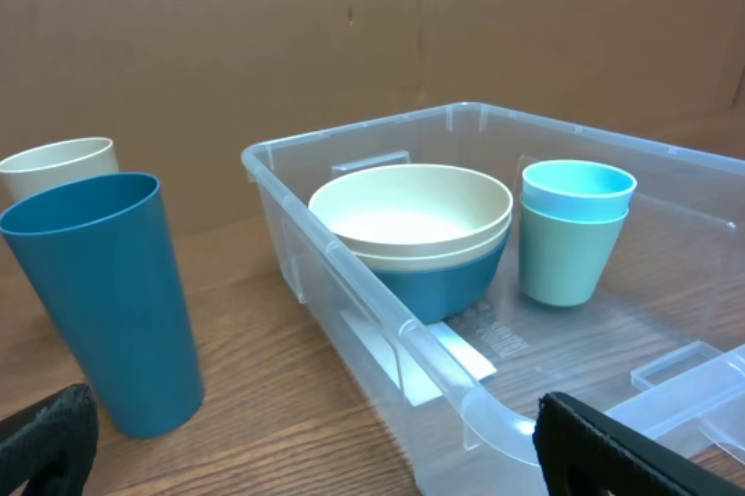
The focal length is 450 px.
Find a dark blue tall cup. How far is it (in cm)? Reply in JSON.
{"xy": [102, 303], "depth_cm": 25.1}
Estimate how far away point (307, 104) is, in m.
0.587
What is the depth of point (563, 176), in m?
0.368
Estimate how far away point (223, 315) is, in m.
0.433
